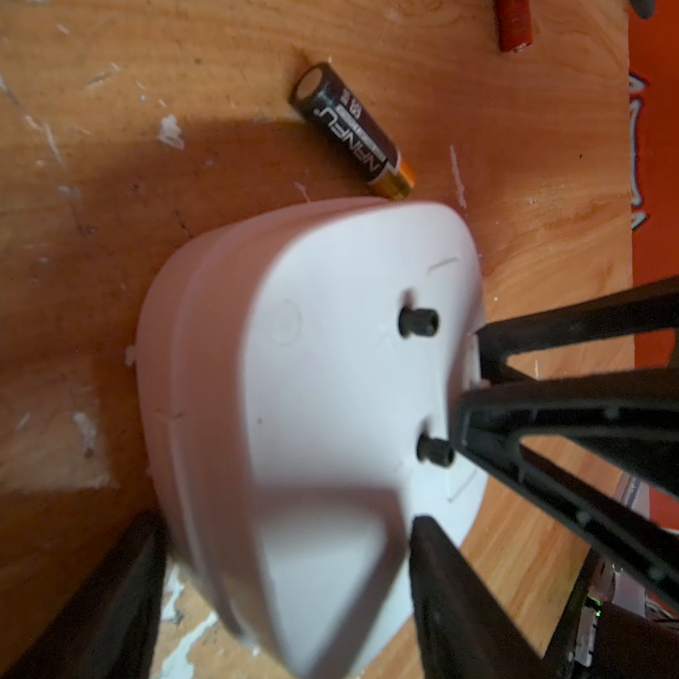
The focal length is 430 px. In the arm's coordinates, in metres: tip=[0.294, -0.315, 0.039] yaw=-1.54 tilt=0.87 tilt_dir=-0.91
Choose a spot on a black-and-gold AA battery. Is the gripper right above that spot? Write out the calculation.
Black-and-gold AA battery: at (330, 106)
Going straight down, the gripper lands at: (289, 537)
Offset right in the image ≈ 0.023 m
Offset up in the image ≈ 0.098 m
Image right, in the arm's axes = (cos(yaw), sin(yaw)) = (cos(-1.54), sin(-1.54)) = (0.031, -1.000)
Image up, in the arm's axes = (-sin(yaw), cos(yaw)) = (1.000, 0.031)
Move = offset right × image right + offset up × image up = 0.023 × (0.031, -1.000) + 0.098 × (1.000, 0.031) = (0.099, -0.020) m
Target = tip + move = (0.294, -0.315) + (0.099, -0.020) = (0.393, -0.335) m
Length of the move = √(0.099² + (-0.020)²) = 0.101 m
Lined up (within 0.02 m)? 0.101 ≥ 0.02, so no
